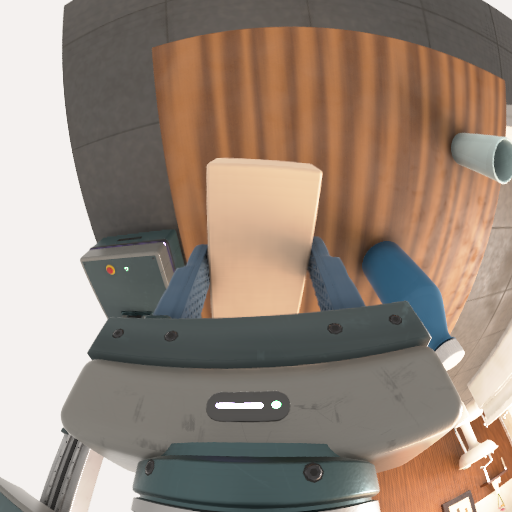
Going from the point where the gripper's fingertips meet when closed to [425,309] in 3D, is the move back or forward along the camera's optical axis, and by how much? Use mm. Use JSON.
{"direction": "forward", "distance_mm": 47}

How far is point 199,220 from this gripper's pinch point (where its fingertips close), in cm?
17.9

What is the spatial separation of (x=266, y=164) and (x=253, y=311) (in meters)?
0.094

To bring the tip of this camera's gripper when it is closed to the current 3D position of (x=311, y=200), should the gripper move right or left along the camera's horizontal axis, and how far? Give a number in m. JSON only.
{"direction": "right", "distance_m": 0.028}

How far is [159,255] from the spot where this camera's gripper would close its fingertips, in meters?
0.842

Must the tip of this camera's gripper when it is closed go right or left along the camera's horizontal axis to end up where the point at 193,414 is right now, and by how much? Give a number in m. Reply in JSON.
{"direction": "left", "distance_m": 0.016}

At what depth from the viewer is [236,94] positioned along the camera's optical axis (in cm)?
24.2

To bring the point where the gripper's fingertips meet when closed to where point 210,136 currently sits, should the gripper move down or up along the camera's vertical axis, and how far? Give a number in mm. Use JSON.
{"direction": "up", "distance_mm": 141}

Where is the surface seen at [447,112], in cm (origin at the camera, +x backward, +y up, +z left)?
(-22.9, 20.2, -26.9)

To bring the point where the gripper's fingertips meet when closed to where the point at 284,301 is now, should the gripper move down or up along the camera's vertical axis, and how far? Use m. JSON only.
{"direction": "down", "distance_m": 0.031}

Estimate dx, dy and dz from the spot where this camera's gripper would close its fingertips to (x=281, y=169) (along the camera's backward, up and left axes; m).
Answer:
(0.046, 0.042, -0.011)

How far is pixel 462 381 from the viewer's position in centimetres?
201.5

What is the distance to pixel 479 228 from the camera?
310mm

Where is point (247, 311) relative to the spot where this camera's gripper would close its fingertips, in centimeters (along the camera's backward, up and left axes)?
(0.2, -3.9, 0.7)

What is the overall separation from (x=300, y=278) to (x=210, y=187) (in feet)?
0.247

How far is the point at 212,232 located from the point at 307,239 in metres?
0.053

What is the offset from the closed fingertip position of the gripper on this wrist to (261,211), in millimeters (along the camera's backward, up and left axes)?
(35, 22, -1)

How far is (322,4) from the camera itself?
2.016ft

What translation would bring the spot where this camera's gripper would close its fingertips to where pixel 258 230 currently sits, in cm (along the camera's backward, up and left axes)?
(3.0, 1.2, 0.0)

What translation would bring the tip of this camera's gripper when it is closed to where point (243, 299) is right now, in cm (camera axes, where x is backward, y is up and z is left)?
(0.7, -3.0, 1.0)
